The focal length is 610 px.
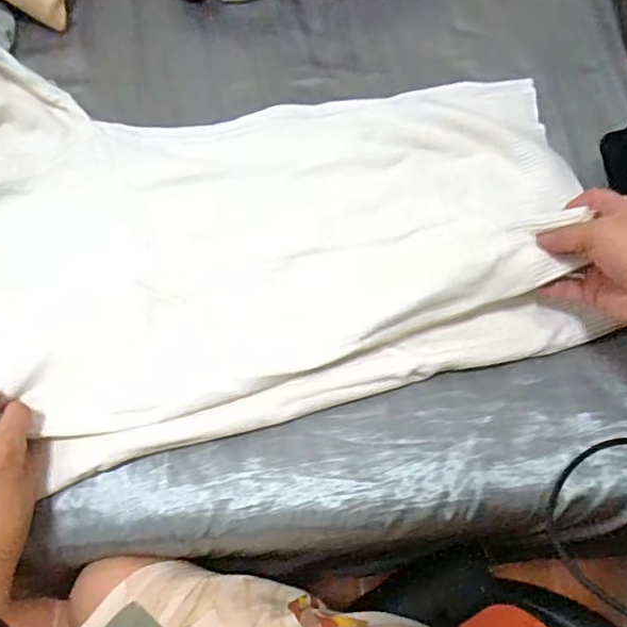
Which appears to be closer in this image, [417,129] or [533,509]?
[533,509]

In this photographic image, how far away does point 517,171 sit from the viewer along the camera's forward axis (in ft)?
1.934

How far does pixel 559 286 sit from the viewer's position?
485 millimetres

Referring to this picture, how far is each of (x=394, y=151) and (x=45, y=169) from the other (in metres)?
0.314

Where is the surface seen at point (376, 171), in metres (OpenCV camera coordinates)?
(0.059, -0.121, 0.588)

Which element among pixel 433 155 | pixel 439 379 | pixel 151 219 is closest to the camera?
pixel 439 379

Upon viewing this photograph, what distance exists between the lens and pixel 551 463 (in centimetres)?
46.0

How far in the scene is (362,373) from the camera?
18.58 inches

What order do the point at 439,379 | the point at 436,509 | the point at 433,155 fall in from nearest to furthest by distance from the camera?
the point at 436,509
the point at 439,379
the point at 433,155

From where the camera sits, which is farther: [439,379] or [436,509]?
[439,379]

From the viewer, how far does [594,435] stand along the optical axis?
0.468 m

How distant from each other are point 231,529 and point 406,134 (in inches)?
15.66

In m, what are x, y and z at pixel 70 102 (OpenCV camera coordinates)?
(-0.218, -0.180, 0.591)

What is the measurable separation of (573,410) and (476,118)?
299 millimetres

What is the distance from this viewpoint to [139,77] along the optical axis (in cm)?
64.3

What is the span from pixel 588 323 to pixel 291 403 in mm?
251

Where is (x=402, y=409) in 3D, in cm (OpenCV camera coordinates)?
(7.2, 8.1, 47.7)

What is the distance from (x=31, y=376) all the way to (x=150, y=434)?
102mm

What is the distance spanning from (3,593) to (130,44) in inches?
21.02

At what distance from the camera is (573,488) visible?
451 millimetres

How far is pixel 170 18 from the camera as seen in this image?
0.691 metres

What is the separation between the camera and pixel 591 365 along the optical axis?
50.0 centimetres

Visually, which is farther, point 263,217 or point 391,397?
point 263,217
